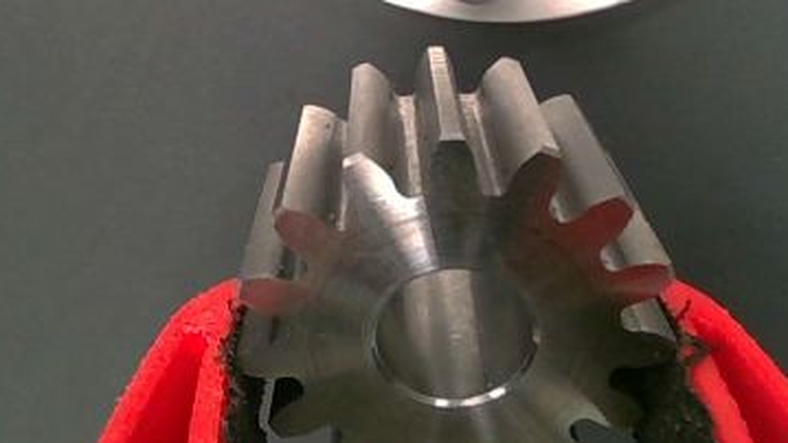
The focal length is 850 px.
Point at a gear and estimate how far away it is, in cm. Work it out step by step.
Location: (455, 264)
Edges: (244, 279), (667, 266)
Apparent size = sqrt((667 - 244)**2 + (279 - 266)**2) = 423 px
Physical size ~ 3.8 cm
Distance = focal length * physical size / apparent size = 850 * 3.8 / 423 = 7.6 cm
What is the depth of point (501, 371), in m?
0.08
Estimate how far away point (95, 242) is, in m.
0.21
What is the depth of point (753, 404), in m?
0.07
